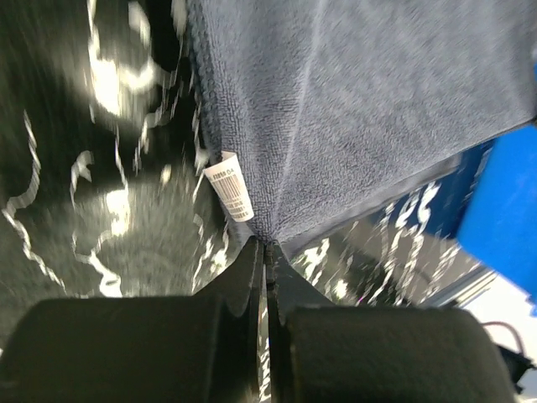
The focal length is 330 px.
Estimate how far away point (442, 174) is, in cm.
35.2
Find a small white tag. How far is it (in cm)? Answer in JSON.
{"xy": [224, 175], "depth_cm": 13.9}
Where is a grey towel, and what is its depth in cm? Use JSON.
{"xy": [344, 102], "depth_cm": 19.8}
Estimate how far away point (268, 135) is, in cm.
16.9
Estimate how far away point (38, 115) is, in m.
0.127
